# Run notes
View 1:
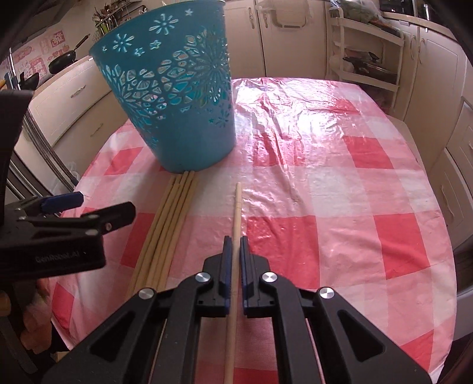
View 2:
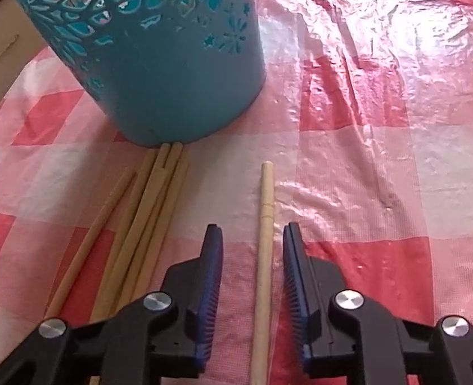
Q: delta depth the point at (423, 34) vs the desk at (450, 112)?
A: about 3.4 centimeters
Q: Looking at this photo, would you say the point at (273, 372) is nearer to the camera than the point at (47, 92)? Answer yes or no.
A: yes
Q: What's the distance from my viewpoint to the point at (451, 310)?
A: about 9.8 centimeters
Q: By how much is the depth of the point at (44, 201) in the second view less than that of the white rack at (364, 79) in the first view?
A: 37.3 centimeters
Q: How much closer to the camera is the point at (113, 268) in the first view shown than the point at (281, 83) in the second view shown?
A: 5.3 centimeters
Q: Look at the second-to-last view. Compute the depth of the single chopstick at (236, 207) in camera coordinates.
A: about 15.3 centimeters
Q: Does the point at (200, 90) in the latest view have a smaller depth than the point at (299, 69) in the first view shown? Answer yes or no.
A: yes
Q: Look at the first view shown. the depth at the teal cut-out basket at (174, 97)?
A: about 11.6 centimeters
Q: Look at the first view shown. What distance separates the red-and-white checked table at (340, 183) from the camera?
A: about 14.9 centimeters
